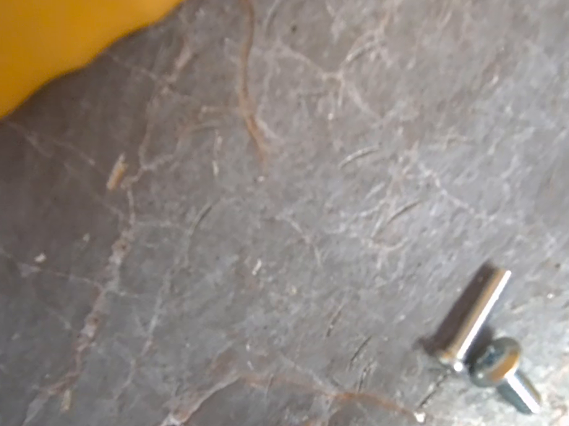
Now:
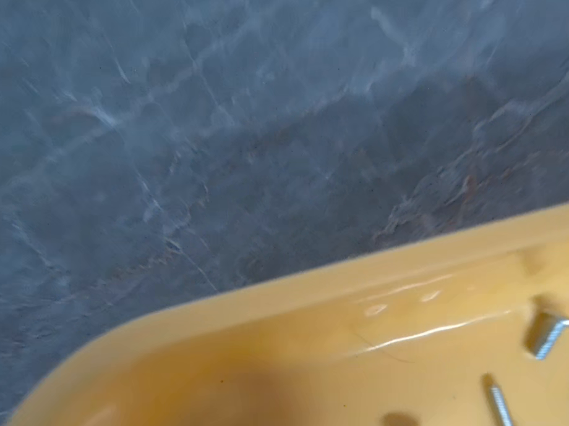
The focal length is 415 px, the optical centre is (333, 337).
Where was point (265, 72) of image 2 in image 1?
out of view
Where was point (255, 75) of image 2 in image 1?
out of view
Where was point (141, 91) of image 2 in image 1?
out of view
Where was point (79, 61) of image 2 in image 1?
out of view
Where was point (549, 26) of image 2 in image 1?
out of view
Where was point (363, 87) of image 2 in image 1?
out of view
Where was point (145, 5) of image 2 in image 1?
out of view
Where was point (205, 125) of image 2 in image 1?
out of view
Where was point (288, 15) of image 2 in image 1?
out of view
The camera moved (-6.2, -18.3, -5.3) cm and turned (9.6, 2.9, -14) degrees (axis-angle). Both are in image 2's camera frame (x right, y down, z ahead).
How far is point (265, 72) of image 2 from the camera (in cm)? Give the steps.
Match in image 1: out of view, so can't triangulate
Depth ≈ 14.5 cm
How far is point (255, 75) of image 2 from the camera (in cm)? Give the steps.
Match in image 1: out of view, so can't triangulate
Depth ≈ 14.5 cm
